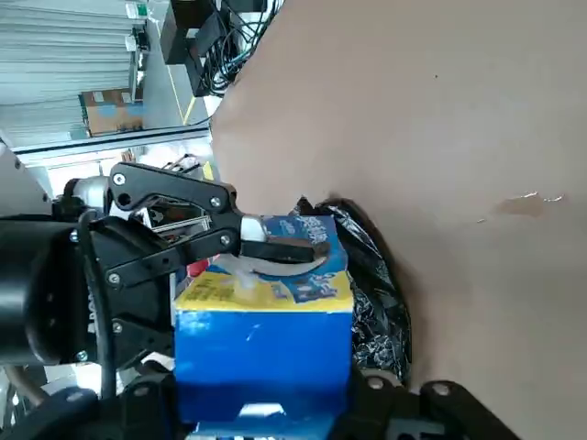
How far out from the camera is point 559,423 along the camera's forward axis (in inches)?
16.53

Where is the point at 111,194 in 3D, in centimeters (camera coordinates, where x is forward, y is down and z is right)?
(18.4, -1.4, -9.5)

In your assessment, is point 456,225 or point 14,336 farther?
point 456,225

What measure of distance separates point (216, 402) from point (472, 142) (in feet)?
1.410

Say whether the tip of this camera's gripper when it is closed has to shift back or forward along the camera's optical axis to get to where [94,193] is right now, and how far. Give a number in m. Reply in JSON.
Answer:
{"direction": "forward", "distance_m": 0.041}

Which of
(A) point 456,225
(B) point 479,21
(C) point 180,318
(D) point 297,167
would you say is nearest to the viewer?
(C) point 180,318

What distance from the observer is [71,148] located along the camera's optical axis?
3.547 ft

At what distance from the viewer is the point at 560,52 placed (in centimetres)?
33.6

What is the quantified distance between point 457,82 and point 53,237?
0.447m

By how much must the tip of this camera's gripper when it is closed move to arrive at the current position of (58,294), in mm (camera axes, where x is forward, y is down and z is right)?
(6, -21, -100)

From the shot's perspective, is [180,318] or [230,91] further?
[230,91]

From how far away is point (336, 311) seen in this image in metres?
0.110

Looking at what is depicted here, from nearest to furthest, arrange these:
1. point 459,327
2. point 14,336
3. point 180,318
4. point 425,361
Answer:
point 180,318 < point 14,336 < point 459,327 < point 425,361

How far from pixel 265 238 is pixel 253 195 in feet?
2.969

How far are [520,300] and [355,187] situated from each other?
0.314 metres

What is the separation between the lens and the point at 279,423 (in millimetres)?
111

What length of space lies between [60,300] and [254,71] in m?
0.825

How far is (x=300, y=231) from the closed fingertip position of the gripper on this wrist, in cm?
6.8

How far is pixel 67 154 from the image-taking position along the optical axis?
1.087 m

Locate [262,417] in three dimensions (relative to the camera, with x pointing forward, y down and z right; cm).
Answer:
(11.0, 6.1, -1.0)

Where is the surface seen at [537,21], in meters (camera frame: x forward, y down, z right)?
(0.346, -0.197, 0.238)

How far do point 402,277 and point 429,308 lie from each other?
0.065m

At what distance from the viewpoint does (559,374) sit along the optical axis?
0.406 metres

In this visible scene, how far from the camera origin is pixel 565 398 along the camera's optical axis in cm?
40.7

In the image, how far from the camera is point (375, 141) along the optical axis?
57.4 centimetres

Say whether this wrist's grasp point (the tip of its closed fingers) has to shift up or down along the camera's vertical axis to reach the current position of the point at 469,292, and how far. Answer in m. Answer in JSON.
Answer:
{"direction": "down", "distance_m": 0.043}

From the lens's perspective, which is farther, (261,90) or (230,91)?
(230,91)
